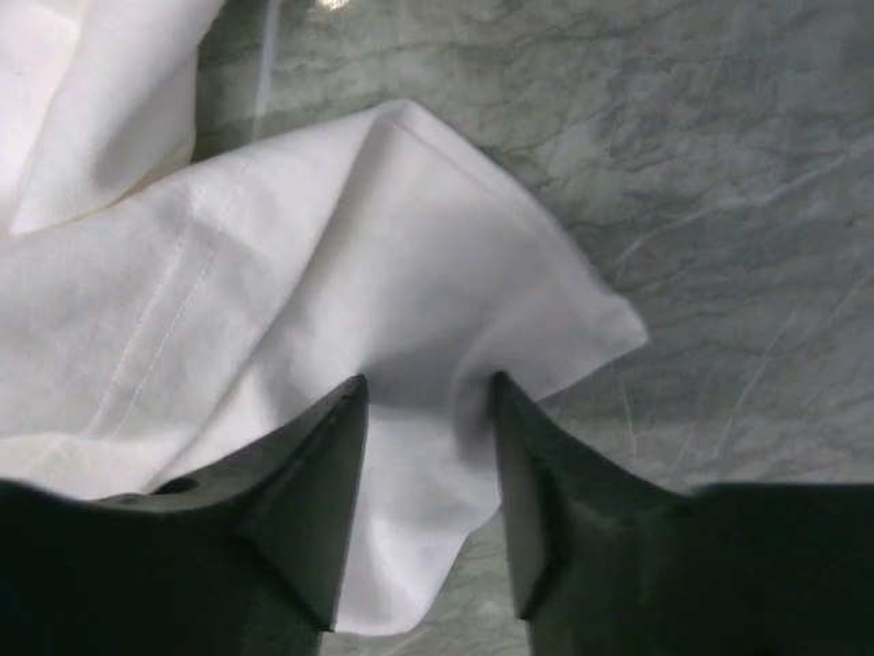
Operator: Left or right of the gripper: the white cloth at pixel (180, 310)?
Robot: left
